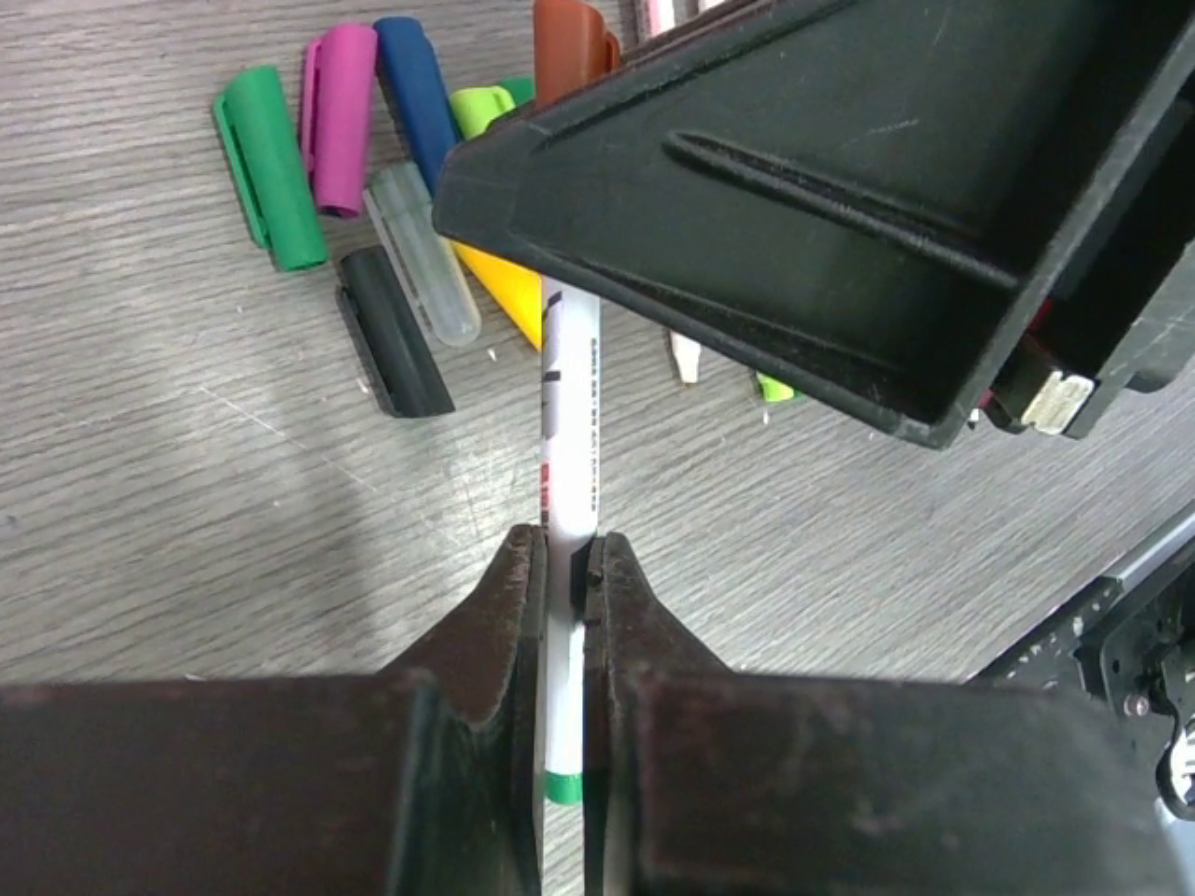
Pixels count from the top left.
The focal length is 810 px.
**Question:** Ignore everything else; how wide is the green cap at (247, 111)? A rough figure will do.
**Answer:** 15 mm

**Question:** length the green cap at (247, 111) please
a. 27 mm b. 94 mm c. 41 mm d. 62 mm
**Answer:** c

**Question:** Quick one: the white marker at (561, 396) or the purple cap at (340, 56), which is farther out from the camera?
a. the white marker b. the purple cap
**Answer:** b

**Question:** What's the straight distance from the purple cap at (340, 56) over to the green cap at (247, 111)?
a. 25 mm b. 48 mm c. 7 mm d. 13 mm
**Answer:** a

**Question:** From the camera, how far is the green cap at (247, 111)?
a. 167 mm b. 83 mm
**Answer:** a

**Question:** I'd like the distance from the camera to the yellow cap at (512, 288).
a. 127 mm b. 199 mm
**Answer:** b

